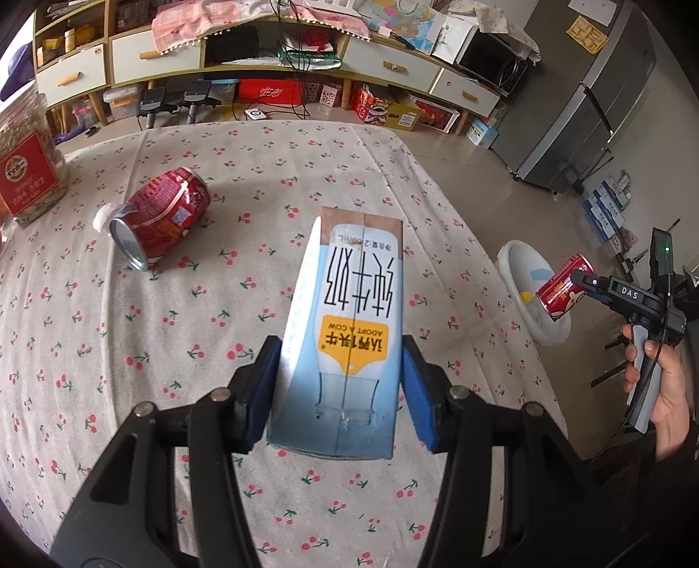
i need the depth for point (140, 305)
(Unit: centimeters)
Answer: approx. 16.3 centimeters
which is deeper point (346, 463) or point (300, 389)
Answer: point (346, 463)
What's the z-distance of point (306, 167) from the camera in centimeters?
Answer: approx. 28.8 centimeters
Could you work out the distance between point (140, 305) and point (306, 167) in centimeters?
Answer: approx. 22.3 centimeters
